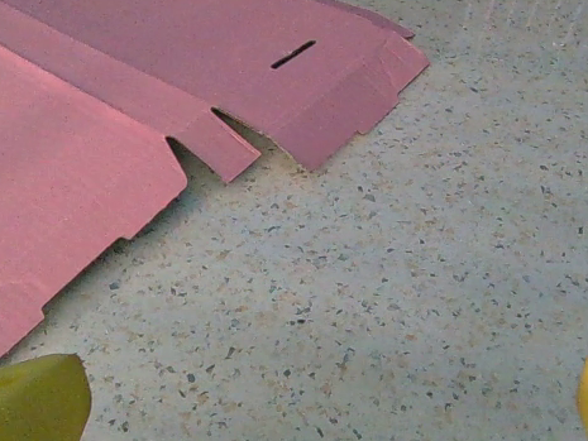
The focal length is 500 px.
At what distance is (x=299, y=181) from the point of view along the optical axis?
0.23 meters

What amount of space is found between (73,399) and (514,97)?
26.5 centimetres

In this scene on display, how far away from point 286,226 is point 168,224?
51mm

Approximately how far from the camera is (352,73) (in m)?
0.26

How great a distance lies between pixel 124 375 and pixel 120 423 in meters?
0.02

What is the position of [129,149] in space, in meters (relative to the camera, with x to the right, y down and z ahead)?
(-0.073, -0.032, 0.223)

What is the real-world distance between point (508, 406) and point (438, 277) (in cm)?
5.4

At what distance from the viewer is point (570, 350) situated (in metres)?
0.18

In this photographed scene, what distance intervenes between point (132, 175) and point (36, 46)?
0.409 ft

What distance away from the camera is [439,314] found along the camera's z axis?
189 millimetres

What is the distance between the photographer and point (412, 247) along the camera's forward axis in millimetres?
209

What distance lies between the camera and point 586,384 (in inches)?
3.54

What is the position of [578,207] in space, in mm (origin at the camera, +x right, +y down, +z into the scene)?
(132, -6, 221)

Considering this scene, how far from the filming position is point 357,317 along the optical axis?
188 millimetres

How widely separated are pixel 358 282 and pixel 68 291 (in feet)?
0.37

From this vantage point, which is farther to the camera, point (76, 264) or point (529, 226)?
point (529, 226)

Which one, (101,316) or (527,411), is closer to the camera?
(527,411)

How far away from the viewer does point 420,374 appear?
0.571 ft

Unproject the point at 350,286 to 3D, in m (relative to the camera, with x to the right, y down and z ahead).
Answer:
(0.023, 0.026, 0.197)

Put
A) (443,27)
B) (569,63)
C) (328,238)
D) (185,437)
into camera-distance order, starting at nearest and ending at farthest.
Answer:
(185,437) → (328,238) → (569,63) → (443,27)

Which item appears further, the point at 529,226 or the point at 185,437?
the point at 529,226

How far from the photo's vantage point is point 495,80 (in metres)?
0.28

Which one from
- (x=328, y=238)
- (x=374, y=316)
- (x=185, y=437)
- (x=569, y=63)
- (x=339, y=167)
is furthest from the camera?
(x=569, y=63)
